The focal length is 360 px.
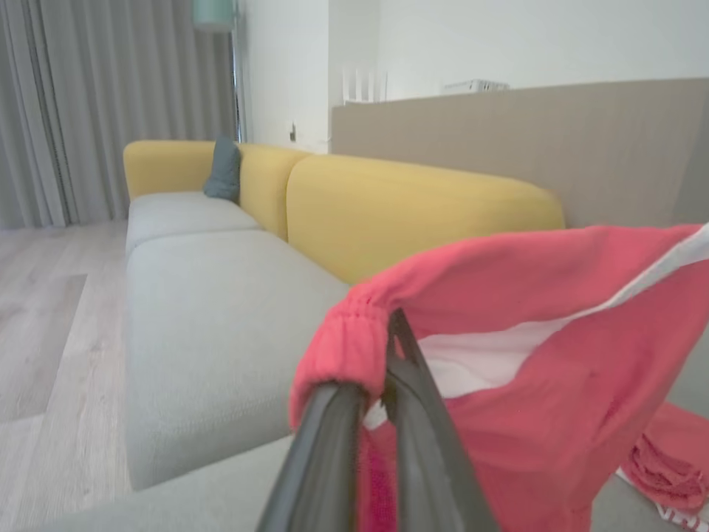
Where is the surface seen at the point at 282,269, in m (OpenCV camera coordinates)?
(-0.220, 0.011, 1.124)

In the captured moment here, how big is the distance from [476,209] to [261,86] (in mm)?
2539

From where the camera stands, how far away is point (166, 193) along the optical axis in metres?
2.335

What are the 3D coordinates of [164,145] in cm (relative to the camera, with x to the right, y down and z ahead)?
(-129.2, -81.7, 253.0)

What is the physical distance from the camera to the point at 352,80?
5.952 feet

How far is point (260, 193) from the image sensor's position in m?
1.902

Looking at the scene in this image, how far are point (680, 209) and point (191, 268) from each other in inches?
47.20

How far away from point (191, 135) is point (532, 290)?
3761mm

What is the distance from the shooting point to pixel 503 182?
77.3 centimetres

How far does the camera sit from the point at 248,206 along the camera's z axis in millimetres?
2151

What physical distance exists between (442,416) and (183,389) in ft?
2.089

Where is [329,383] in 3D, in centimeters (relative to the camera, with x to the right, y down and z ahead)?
(-0.5, 2.4, 7.3)

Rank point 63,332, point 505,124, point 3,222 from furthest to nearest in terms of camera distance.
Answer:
point 3,222 > point 63,332 > point 505,124

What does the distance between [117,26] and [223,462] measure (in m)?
3.640

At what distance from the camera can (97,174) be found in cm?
308.3

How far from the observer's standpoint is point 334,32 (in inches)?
68.60

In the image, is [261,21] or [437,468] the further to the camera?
[261,21]

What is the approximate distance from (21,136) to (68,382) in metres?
2.669

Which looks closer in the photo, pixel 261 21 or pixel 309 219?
pixel 309 219

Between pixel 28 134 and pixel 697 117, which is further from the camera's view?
pixel 28 134

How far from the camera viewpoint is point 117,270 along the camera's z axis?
81.44 inches

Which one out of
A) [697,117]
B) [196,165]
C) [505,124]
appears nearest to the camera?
[697,117]

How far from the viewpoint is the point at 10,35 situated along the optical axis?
2.571 meters
